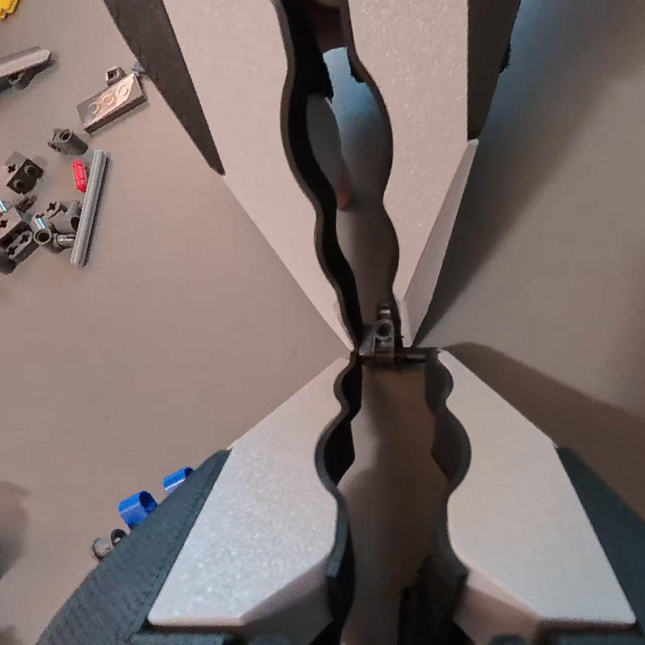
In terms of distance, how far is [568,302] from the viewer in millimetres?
142

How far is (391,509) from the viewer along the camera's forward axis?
13.6 cm

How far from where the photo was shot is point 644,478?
0.113 metres

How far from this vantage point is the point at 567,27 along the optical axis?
18.3cm

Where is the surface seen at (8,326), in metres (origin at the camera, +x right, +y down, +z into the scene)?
(-0.130, 0.006, 0.223)

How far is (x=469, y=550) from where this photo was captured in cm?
6.4

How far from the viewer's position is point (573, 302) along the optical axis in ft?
0.463

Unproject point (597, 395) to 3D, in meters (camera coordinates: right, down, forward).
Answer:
(0.086, 0.023, 0.127)

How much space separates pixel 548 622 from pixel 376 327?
111mm

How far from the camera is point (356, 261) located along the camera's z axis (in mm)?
176

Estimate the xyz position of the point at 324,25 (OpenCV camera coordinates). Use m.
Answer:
(0.004, -0.082, 0.149)

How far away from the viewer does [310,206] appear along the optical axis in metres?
0.130

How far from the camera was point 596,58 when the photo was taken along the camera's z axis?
0.568 ft
